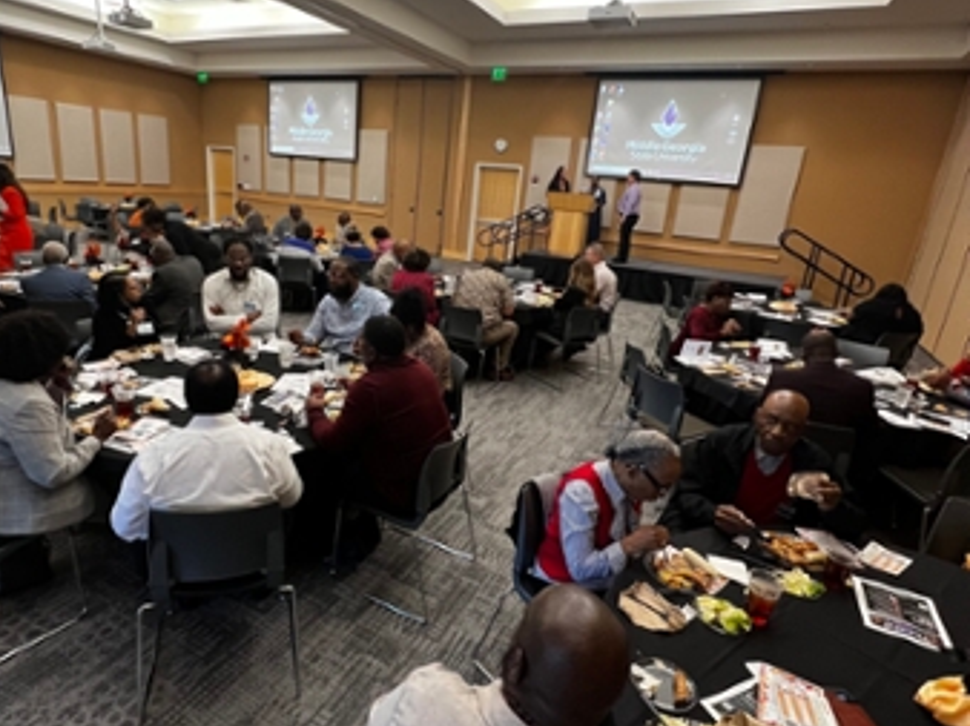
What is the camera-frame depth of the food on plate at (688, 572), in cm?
182.4
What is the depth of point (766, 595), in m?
1.677
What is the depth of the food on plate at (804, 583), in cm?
184.9
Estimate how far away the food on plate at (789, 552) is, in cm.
201.2
